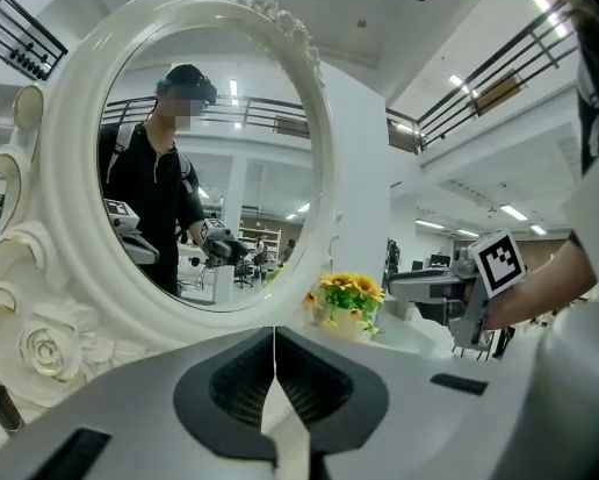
### Tell me how far into the scene pixel (294,115) sits, measured from the camera. Use m. Tell me briefly.
Looks like 2.942 meters.

### Depth to pixel (231,220), please. Use m. Tell me briefly.
Maybe 2.736 meters.

### Quick one: depth of pixel (175,330)? Use m. Answer in a sentence.
I'd estimate 0.153 meters.

### Depth estimate for pixel (325,164), please. Use m. Answer in a sentence.
It's about 0.461 meters away.

### What depth would a depth sensor at the camera report for pixel (410,140)? Use m. Answer in a sentence.
Pixel (410,140) sits about 2.852 meters away.

### How far is pixel (327,306) from me, looking through this camera? Use m. Tell me briefly.
Close to 0.417 meters.

